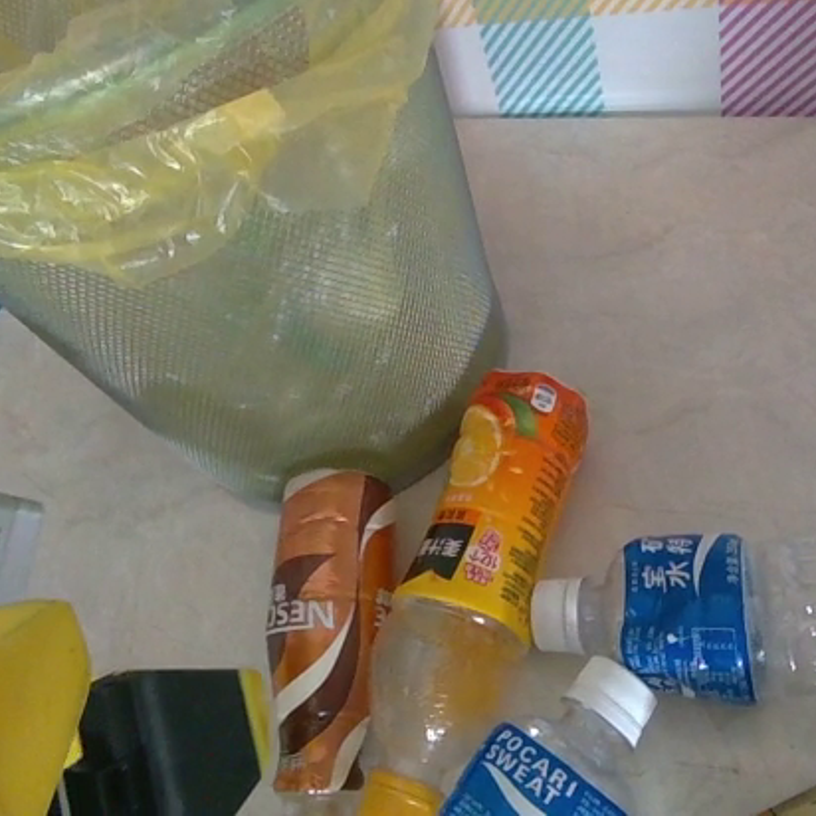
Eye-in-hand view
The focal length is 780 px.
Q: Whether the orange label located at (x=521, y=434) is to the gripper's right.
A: Yes
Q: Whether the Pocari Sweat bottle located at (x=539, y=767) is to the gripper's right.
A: Yes
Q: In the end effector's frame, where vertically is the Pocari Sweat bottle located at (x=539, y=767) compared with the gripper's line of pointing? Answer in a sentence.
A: Nudge it 18 centimetres down.
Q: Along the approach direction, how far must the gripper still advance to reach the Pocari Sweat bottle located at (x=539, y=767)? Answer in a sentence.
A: It's 11 centimetres.
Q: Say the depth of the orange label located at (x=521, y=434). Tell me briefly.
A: Approximately 36 centimetres.
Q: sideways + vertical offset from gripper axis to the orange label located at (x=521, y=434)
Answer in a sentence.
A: Move the gripper 3 centimetres right and 13 centimetres down.
